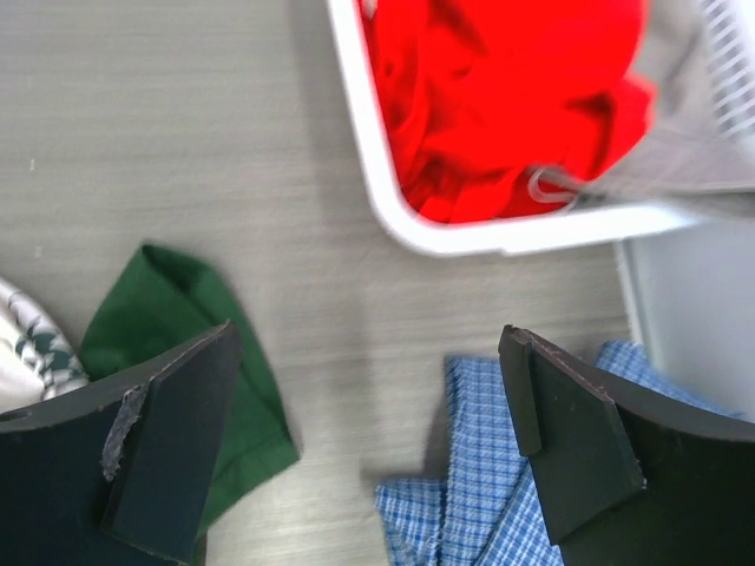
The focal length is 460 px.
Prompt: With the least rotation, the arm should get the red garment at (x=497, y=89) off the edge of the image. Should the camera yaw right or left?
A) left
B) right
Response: A)

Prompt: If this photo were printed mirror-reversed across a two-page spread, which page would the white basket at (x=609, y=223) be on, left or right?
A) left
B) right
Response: A)

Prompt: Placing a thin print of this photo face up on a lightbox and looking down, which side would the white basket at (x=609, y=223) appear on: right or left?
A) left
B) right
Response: B)

